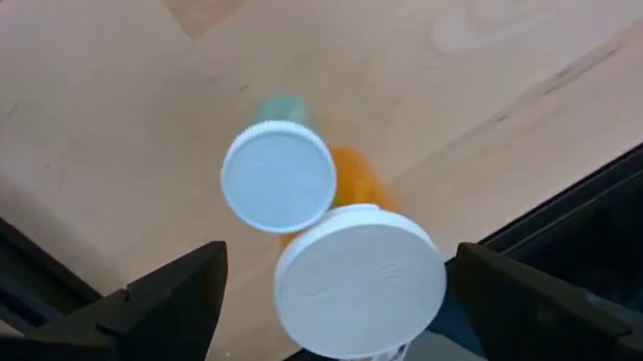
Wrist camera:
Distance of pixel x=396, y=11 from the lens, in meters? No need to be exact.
Roughly 0.14 m.
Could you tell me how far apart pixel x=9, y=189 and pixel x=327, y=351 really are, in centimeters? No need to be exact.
Best guess: 14 cm.
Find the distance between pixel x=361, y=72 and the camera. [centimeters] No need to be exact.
It's roughly 15 cm from the lens.
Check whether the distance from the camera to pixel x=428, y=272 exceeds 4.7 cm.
yes
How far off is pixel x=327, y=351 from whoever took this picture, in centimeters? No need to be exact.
It's roughly 11 cm from the lens.
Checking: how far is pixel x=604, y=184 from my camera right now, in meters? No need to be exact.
Estimated at 0.18 m.
